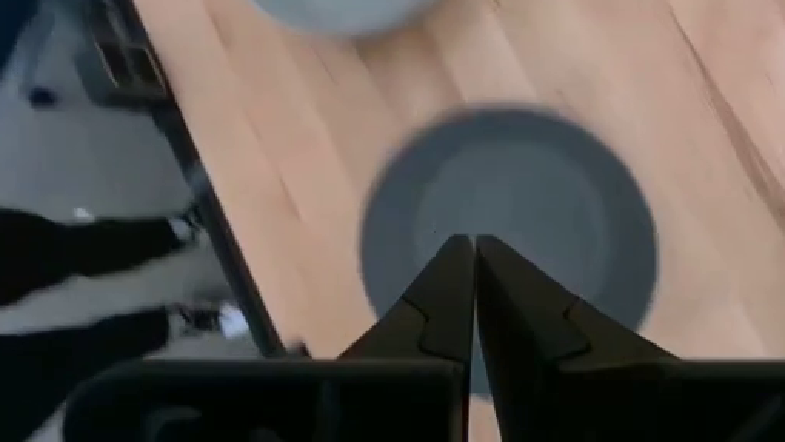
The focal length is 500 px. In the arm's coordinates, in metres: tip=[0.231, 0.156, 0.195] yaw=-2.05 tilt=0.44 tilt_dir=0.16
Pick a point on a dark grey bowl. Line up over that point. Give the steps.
Dark grey bowl: pixel (505, 173)
Spot straight below the gripper: (540, 196)
Offset right in the picture ≈ -0.022 m
Offset up in the picture ≈ 0.014 m
Picture right, in the arm's axes = (cos(yaw), sin(yaw)) = (cos(-2.05), sin(-2.05)) = (-0.461, -0.887)
Picture up, in the arm's axes = (-sin(yaw), cos(yaw)) = (0.887, -0.461)
Move = offset right × picture right + offset up × picture up = -0.022 × (-0.461, -0.887) + 0.014 × (0.887, -0.461) = (0.023, 0.013) m
Goal = tip + move = (0.231, 0.156) + (0.023, 0.013) = (0.254, 0.169) m
Distance to move = √(0.023² + 0.013²) = 0.026 m
Lined up before the move (within 0.02 m)? 0.026 ≥ 0.02, so no
